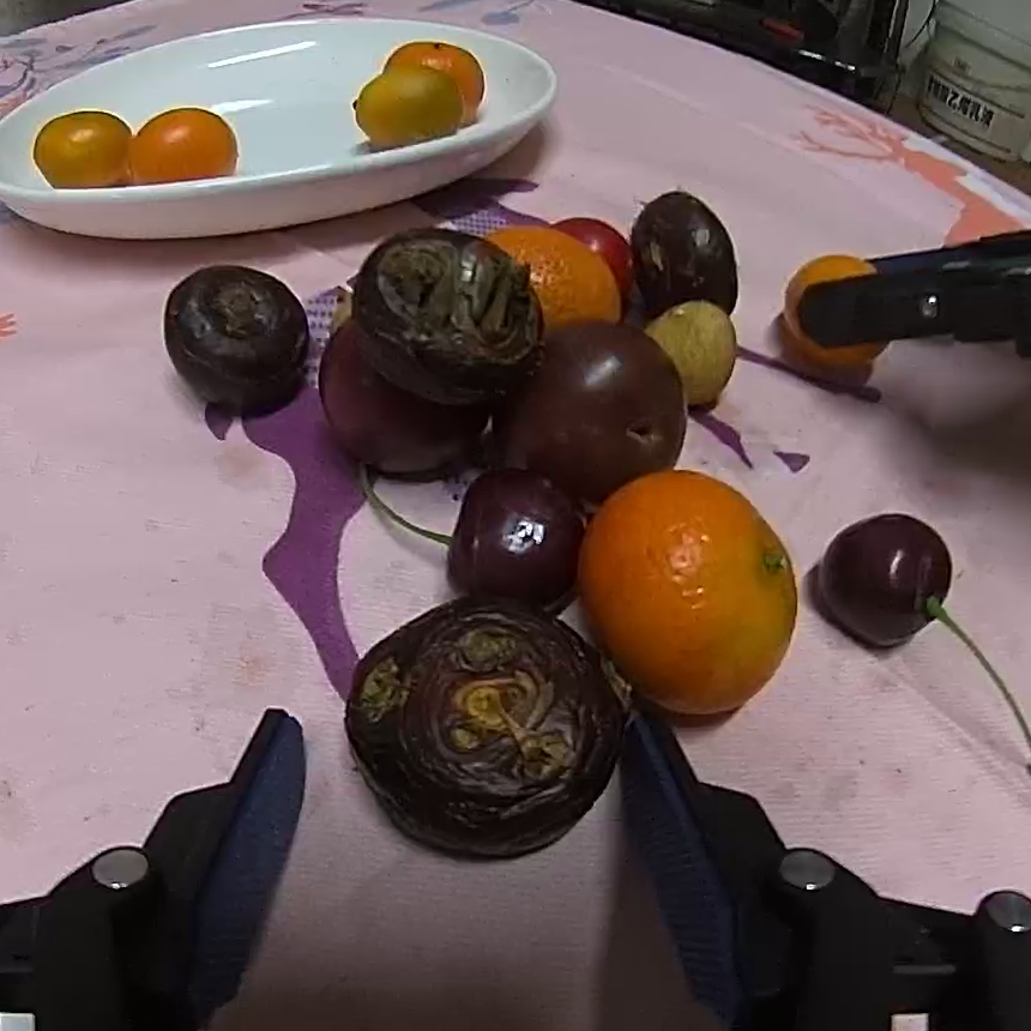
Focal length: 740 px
1. If a robot that mixes up left and right were told to grab the one on the right in this view, which of the dark round fruit at x=234, y=327 or the dark wrinkled fruit at x=481, y=717 would it grab?
The dark round fruit.
2. If you stood opposite the camera facing the lens, which side is the white dish at x=288, y=84 on, left or right?
Right.
3. Suppose a camera move to centre the white dish at x=288, y=84 is too small. Which side of centre will the white dish at x=288, y=84 still be on, right or left?
Left.
4. Trading the positions of the dark round fruit at x=234, y=327 and the dark wrinkled fruit at x=481, y=717, which of them, the dark wrinkled fruit at x=481, y=717 or the dark round fruit at x=234, y=327, moves to the left?
The dark wrinkled fruit.
5. If a depth map placed the dark wrinkled fruit at x=481, y=717 at the distance where the dark round fruit at x=234, y=327 really is, would the mapped distance for the dark wrinkled fruit at x=481, y=717 be too high or too low?
Too high.
